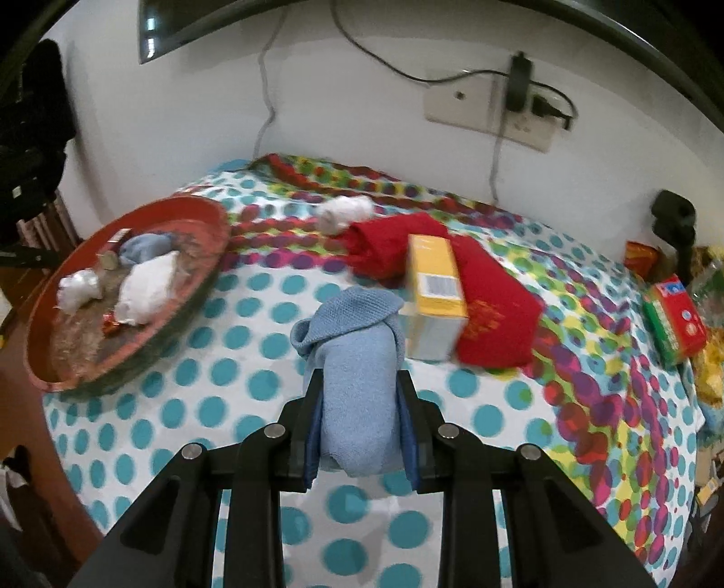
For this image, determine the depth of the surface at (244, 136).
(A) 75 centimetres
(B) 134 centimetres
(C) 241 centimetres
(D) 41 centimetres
D

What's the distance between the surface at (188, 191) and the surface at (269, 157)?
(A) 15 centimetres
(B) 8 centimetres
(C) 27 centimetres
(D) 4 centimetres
A

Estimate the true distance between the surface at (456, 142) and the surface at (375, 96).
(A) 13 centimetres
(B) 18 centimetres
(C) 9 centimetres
A

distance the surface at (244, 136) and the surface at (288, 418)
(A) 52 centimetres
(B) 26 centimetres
A

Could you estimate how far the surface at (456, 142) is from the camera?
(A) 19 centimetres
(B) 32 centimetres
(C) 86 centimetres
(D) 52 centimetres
B

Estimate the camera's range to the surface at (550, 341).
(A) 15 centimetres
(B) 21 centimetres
B

